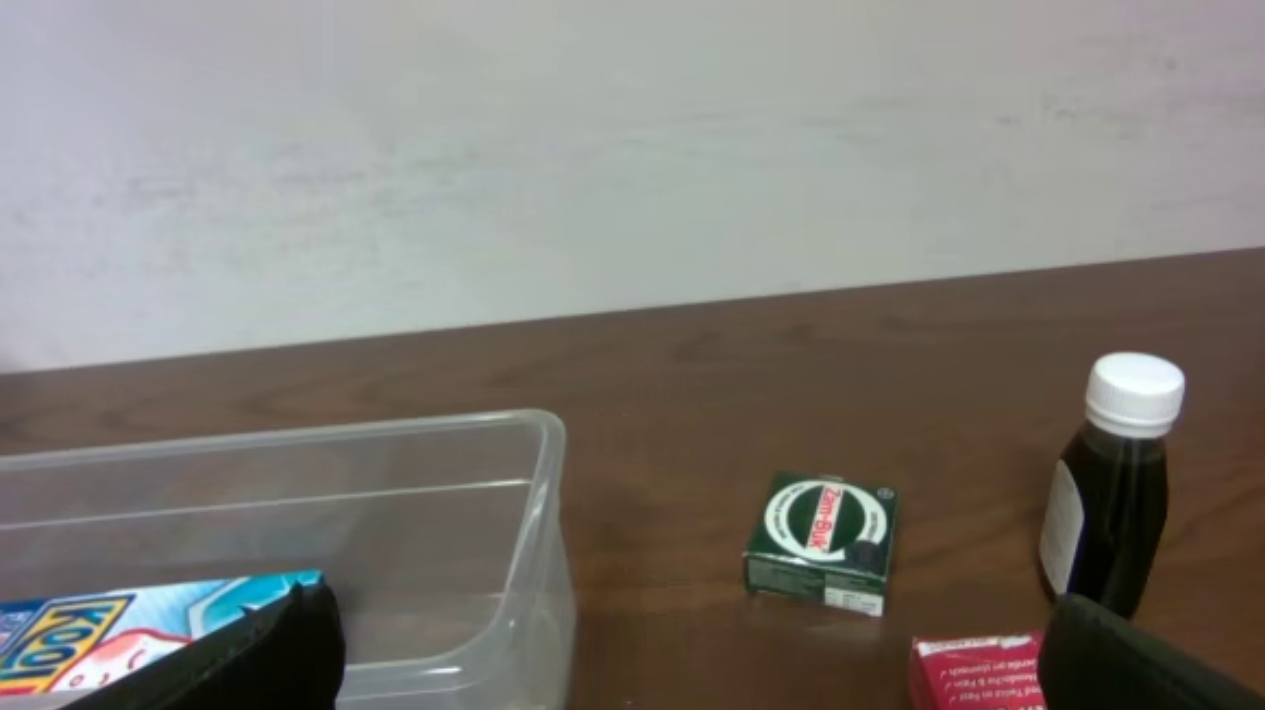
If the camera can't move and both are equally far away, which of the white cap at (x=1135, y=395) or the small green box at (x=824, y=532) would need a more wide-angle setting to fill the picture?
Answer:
The small green box
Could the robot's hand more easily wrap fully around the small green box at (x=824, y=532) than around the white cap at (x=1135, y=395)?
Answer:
No
